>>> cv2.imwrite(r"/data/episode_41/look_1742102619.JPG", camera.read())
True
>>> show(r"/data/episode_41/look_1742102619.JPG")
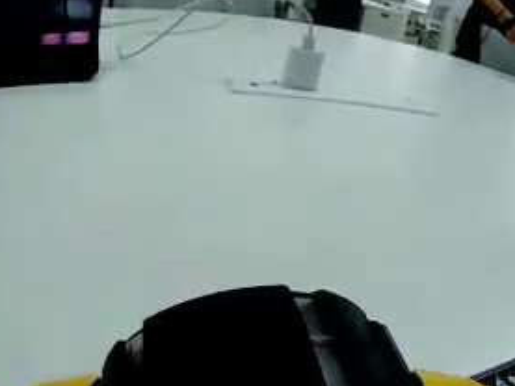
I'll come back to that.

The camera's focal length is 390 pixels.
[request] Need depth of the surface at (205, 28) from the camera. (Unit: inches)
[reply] 29.6
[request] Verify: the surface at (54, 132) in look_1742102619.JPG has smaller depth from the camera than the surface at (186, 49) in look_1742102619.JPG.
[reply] Yes.
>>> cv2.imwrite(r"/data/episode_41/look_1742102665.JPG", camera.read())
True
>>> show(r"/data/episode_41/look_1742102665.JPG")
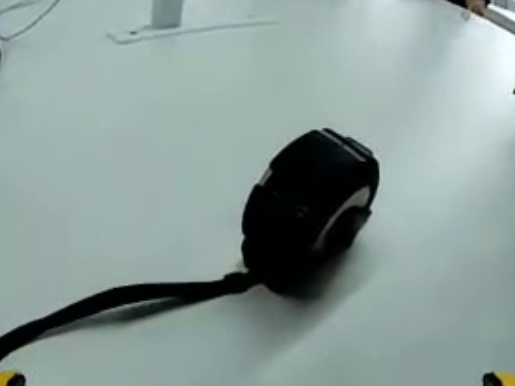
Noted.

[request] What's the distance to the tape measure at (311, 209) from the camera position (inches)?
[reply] 7.5
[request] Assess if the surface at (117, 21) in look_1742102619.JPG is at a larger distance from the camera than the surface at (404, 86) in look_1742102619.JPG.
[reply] Yes.
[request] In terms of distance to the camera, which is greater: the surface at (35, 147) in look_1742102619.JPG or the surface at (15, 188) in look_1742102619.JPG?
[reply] surface at (35, 147) in look_1742102619.JPG
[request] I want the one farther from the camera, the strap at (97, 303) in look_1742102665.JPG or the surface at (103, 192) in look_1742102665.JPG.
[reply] surface at (103, 192) in look_1742102665.JPG
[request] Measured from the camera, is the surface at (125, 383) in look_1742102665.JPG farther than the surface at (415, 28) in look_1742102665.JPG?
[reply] No.
